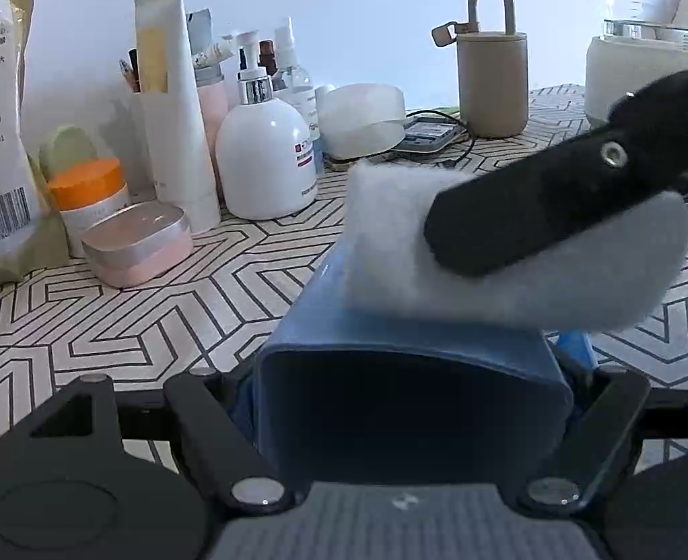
**Estimate the distance from the camera to pixel (539, 139).**
48.1 cm

**Find the distance between pixel (160, 262) and the camera.**
31.9 cm

**Less than 20 cm from the camera: is that where pixel (627, 172) is? Answer yes or no.**
yes

**Taking pixel (429, 393) as the reference, how far behind it is pixel (633, 81) in depth?**
28.1 cm

**Depth to pixel (534, 389), please.**
10.1 cm

**What's the camera depth reading for pixel (511, 312)?**
11.2 cm

